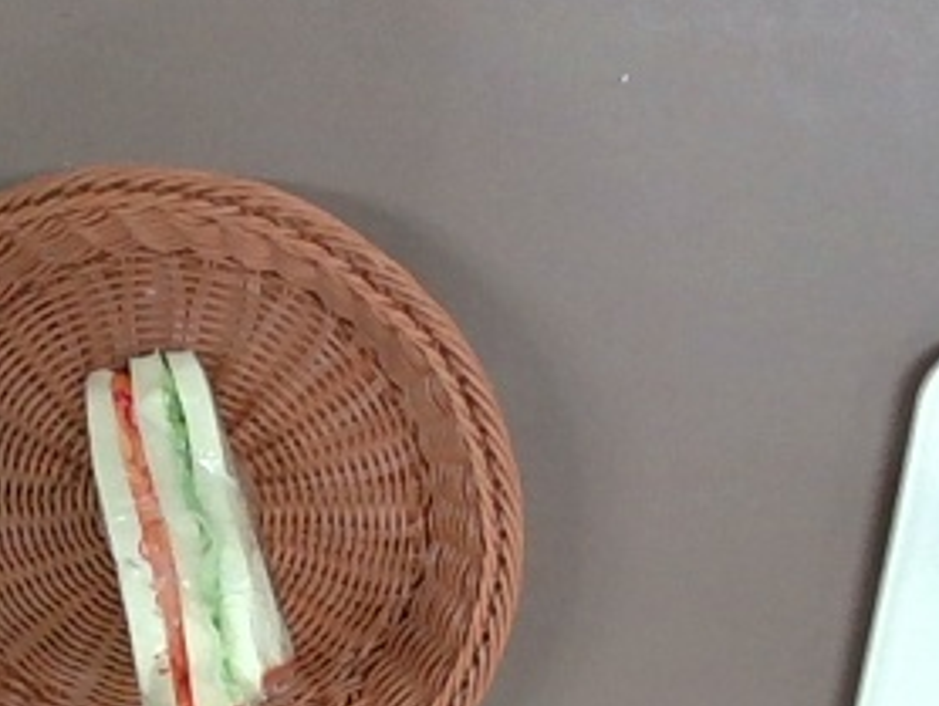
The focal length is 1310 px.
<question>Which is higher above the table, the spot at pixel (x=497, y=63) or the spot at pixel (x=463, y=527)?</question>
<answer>the spot at pixel (x=463, y=527)</answer>
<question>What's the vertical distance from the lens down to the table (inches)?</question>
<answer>21.4 inches</answer>
